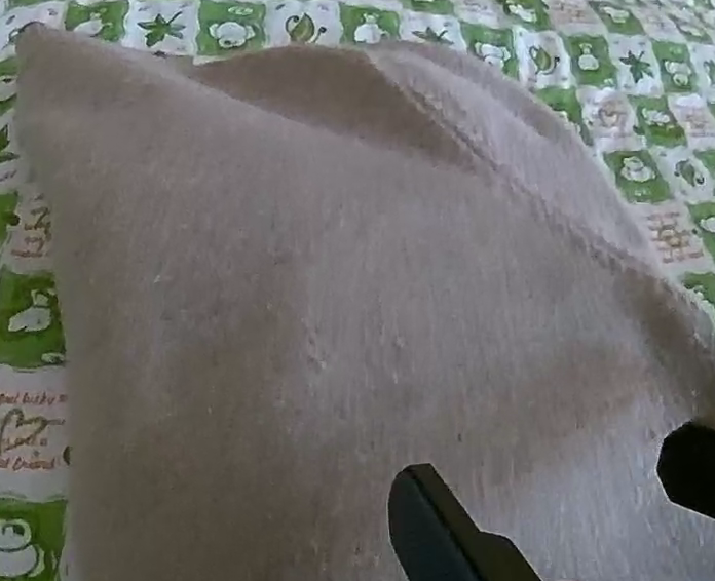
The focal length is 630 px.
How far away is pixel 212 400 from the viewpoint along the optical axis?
154 mm

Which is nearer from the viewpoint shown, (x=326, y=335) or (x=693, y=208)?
(x=326, y=335)

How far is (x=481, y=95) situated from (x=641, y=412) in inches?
5.96

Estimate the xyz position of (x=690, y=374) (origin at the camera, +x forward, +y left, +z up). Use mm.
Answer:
(208, -123, -28)

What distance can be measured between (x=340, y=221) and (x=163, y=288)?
2.33 inches

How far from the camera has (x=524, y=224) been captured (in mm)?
225

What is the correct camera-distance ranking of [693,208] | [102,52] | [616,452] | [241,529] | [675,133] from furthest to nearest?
[675,133] → [693,208] → [102,52] → [616,452] → [241,529]

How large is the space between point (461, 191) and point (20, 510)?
186 millimetres

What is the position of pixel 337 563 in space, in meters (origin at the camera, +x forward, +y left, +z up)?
(0.142, 0.002, -0.064)

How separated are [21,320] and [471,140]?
189 mm

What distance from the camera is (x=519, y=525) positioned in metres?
0.163

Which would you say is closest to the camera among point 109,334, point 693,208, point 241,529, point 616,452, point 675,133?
point 241,529

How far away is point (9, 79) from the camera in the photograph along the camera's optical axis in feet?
0.935

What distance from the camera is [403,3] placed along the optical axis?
38.0 centimetres

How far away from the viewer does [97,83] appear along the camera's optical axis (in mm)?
227

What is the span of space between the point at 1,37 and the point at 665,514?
1.279ft

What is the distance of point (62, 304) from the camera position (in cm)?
17.4

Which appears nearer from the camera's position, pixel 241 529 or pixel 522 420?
pixel 241 529

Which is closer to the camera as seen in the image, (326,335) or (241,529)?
(241,529)

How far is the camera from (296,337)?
0.168m

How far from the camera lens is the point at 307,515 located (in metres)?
0.146

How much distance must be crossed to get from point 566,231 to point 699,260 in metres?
0.146

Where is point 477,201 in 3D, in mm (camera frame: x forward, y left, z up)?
(225, -44, 31)
